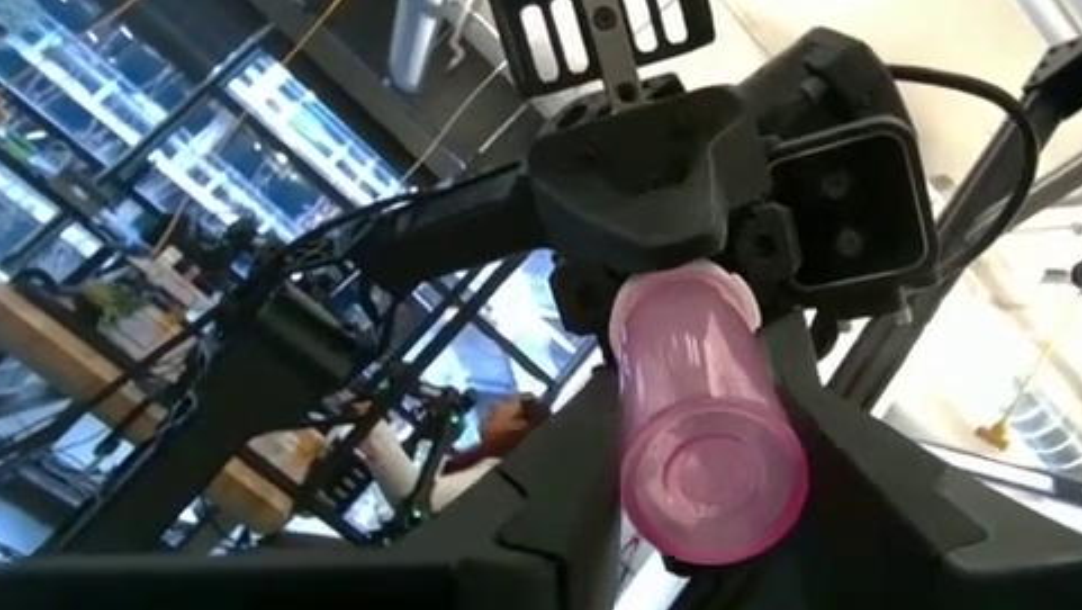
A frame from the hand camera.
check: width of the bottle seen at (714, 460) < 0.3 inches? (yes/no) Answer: no
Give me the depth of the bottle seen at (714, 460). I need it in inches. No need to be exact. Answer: Looks like 4 inches.
